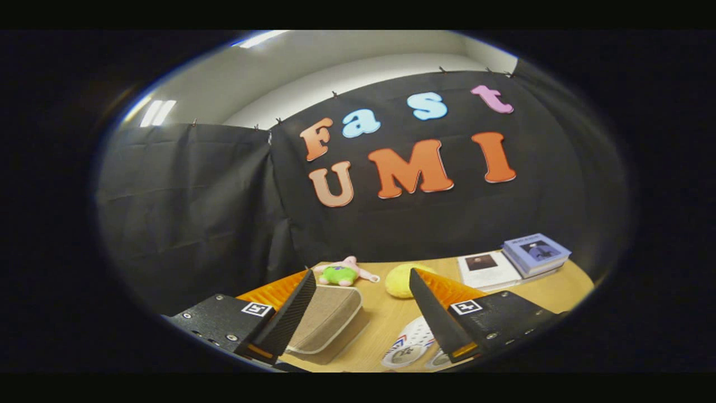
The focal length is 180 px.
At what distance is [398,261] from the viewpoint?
32.92 inches

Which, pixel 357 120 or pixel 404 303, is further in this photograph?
pixel 357 120

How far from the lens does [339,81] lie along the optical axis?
916 mm

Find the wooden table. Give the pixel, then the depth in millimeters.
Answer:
(380,324), 423 millimeters

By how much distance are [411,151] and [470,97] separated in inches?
17.53

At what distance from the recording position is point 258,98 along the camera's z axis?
4.232ft

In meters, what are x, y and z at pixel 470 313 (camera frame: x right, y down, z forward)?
(0.053, 0.059, 0.064)

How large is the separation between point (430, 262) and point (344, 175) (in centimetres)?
60.9

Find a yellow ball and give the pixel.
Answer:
(400, 281)

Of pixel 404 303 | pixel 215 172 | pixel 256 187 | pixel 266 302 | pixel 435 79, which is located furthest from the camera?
pixel 256 187

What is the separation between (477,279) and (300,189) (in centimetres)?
100.9

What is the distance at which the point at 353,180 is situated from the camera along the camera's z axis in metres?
0.88

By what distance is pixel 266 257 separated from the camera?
40.25 inches

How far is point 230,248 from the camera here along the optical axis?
2.682 ft

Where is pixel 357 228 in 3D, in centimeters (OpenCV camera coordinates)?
(-3.2, 10.9, 90.9)

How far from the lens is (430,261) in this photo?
2.251 ft

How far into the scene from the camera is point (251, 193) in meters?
1.00

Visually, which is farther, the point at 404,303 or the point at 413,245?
the point at 413,245

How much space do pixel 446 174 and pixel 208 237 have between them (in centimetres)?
122.4
